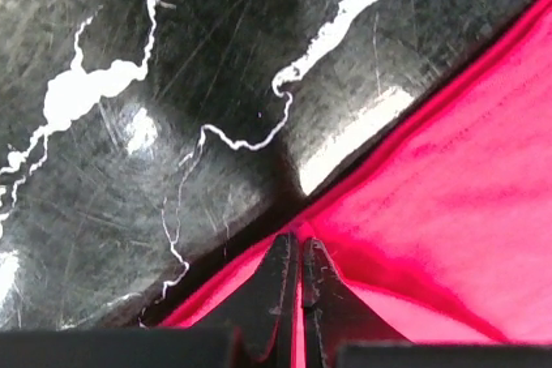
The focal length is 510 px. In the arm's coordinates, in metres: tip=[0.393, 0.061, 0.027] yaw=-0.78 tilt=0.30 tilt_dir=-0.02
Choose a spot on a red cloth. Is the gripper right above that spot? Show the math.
Red cloth: at (543, 206)
Where the gripper would land: (292, 217)
Gap right in the picture: about 0.093 m
Gap up in the picture: about -0.010 m (as if seen from straight overhead; perspective puts the point's pixel above the landing spot)
Picture right, in the arm's axes = (cos(yaw), sin(yaw)) = (cos(-0.78), sin(-0.78)) = (0.711, -0.703)
Picture up, in the arm's axes = (-sin(yaw), cos(yaw)) = (0.703, 0.711)
Move = gap right * picture right + gap up * picture up = 0.093 * (0.711, -0.703) + (-0.010) * (0.703, 0.711) = (0.059, -0.072) m
Target = tip + move = (0.393, 0.061) + (0.059, -0.072) = (0.452, -0.011) m
Length of the move = sqrt(0.059^2 + (-0.072)^2) = 0.093 m
Lined up (within 0.02 m)? 0.093 >= 0.02, so no
